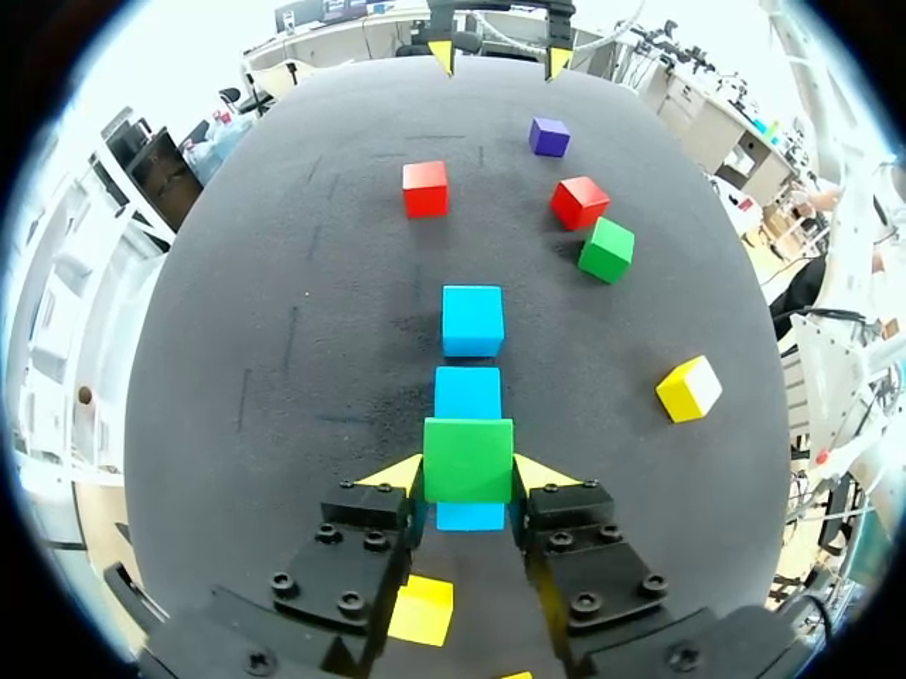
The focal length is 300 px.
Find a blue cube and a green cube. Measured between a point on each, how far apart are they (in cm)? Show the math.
Blue cube: pixel (473, 307), depth ~ 15.0 cm
Green cube: pixel (467, 460), depth ~ 9.6 cm
Offset in the image plane ~ 5.8 cm
Depth offset = 15.0 - 9.6 = 5.4 cm
Distance = sqrt(offset in the image plane**2 + depth offset**2) = sqrt(5.8**2 + 5.4**2) = 7.9 cm
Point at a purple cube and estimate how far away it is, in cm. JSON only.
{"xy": [548, 140], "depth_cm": 22.6}
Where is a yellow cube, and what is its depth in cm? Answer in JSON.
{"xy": [690, 389], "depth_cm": 14.2}
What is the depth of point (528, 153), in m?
0.244
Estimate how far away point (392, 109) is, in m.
0.270
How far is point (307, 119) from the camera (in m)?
0.267
